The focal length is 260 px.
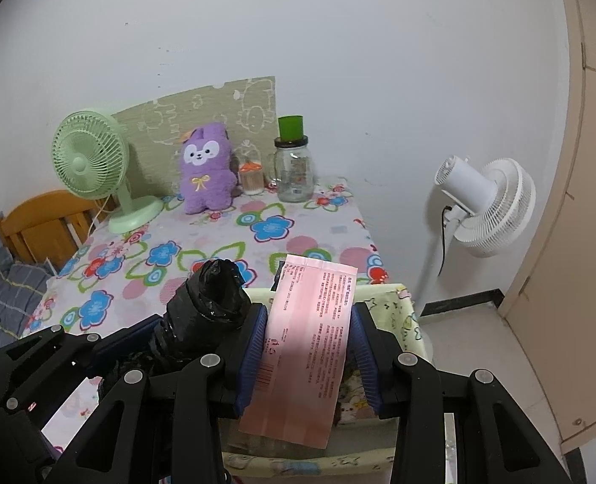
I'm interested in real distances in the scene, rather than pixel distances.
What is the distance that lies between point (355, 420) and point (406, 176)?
2.207 feet

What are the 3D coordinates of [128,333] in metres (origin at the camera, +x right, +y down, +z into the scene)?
(-0.086, 0.046, 0.106)

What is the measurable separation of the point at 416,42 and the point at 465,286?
1.044 meters

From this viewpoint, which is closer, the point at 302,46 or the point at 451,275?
the point at 302,46

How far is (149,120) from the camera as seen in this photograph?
56.9 centimetres

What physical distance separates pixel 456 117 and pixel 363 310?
74.4 centimetres

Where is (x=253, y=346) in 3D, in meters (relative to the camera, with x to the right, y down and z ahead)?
(-0.017, 0.039, 0.091)

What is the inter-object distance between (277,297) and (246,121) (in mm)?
592

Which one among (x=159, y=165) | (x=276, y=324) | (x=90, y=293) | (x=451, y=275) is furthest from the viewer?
(x=451, y=275)

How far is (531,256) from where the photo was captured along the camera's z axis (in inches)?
31.55

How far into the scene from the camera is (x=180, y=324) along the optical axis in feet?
0.336

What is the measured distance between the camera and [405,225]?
794 millimetres

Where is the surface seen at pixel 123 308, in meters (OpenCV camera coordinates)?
(-0.283, 0.106, 0.345)

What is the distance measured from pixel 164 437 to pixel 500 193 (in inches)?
27.95

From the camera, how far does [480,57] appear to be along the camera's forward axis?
0.464 metres

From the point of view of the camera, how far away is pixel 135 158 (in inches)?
24.57

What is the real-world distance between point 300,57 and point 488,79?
0.553 metres

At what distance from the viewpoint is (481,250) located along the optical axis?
1.749 feet

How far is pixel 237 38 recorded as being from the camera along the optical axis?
1.544 ft

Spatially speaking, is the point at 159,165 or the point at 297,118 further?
the point at 159,165

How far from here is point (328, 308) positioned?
118mm

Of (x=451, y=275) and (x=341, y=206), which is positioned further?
(x=451, y=275)

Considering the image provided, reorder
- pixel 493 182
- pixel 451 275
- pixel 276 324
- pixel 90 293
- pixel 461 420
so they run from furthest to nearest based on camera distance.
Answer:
pixel 451 275 > pixel 493 182 > pixel 90 293 > pixel 276 324 > pixel 461 420
